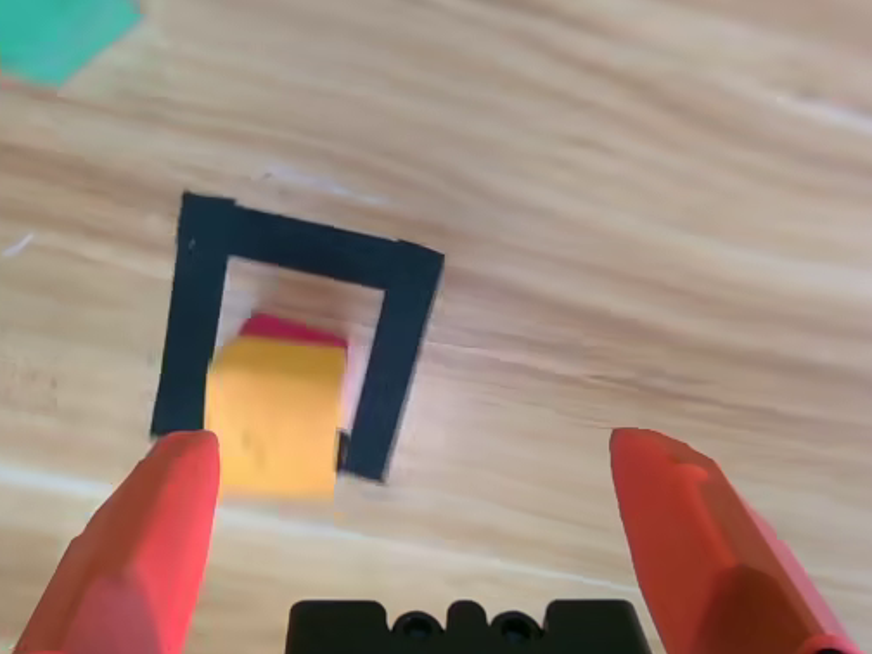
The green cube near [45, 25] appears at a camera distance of 19.7 centimetres.
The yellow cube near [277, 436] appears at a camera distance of 20.5 centimetres.
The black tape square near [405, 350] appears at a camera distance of 27.9 centimetres.
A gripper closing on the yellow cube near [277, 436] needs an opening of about 4.0 centimetres.
